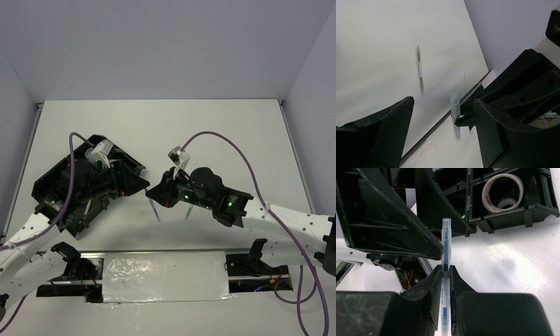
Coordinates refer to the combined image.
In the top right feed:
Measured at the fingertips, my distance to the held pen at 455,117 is three centimetres.
